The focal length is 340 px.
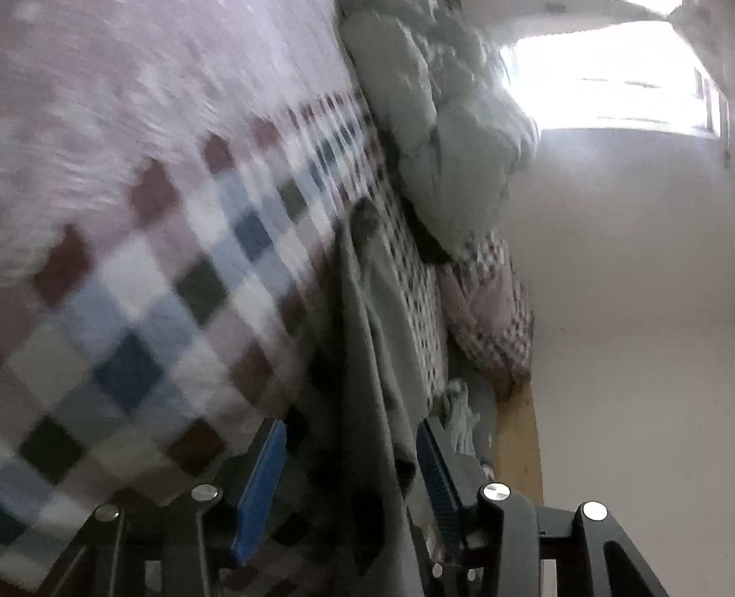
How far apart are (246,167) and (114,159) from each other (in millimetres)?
81

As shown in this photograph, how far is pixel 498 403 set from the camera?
149.4 cm

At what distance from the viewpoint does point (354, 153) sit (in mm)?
418

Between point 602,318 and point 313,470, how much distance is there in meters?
2.043

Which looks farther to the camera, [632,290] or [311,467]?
[632,290]

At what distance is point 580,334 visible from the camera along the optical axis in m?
1.731

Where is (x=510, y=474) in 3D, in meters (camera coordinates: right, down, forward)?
(0.612, 0.712, 1.209)

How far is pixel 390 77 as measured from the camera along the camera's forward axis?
49.7cm

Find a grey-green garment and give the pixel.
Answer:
[377,375]

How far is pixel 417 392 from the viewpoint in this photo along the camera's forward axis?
37.9 cm

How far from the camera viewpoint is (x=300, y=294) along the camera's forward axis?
204mm

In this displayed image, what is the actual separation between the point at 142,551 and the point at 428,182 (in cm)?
60.3

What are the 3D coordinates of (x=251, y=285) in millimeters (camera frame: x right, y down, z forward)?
(-57, -7, 164)

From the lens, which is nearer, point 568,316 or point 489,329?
point 489,329

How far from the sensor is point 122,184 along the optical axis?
0.315ft

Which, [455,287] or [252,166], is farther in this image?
[455,287]

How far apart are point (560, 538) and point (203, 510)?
0.087 m

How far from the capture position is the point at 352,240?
27.5 centimetres
